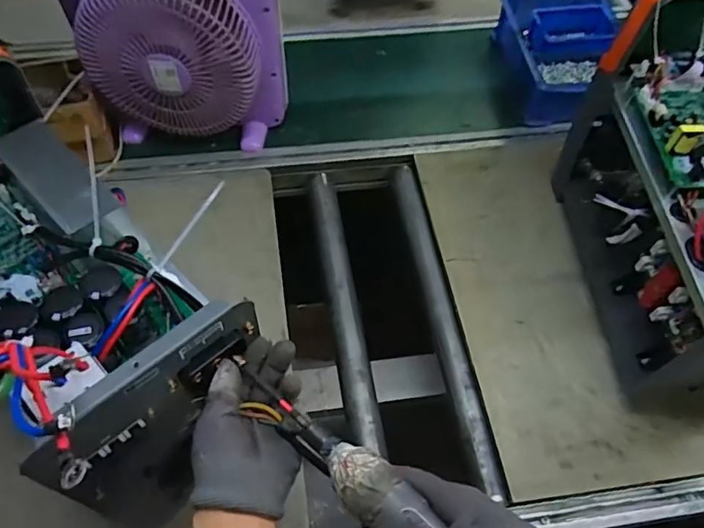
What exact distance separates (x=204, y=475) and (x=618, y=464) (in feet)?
1.803

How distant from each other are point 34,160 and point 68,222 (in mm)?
98

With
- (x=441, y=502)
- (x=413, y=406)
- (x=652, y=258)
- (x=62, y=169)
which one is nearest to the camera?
(x=441, y=502)

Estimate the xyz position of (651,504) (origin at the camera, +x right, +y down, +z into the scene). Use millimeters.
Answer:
(379, 305, 652)

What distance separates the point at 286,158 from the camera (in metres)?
0.975

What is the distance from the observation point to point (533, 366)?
75.0cm

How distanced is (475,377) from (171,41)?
0.639 m

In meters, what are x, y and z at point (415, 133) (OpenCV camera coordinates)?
(0.116, -0.232, 1.016)

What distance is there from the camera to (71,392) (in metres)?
0.379

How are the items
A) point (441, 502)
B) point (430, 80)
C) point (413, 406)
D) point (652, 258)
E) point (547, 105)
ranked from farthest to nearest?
point (430, 80) > point (547, 105) > point (413, 406) > point (652, 258) > point (441, 502)

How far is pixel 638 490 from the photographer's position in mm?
661

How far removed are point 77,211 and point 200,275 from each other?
10.84 inches

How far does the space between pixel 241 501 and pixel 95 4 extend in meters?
0.713

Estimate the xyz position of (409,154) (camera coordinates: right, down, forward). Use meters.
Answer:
(0.102, -0.190, 0.988)

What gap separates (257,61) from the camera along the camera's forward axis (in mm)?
846

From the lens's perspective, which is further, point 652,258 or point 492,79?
point 492,79

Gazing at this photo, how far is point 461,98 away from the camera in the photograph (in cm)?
111.2

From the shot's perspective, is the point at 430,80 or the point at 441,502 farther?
the point at 430,80

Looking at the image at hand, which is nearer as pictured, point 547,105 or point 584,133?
point 584,133

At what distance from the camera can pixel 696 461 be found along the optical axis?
2.205 feet

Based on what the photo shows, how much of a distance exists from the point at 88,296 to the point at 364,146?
0.637 meters

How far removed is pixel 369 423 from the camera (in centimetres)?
69.9

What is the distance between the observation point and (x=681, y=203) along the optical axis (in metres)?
0.639
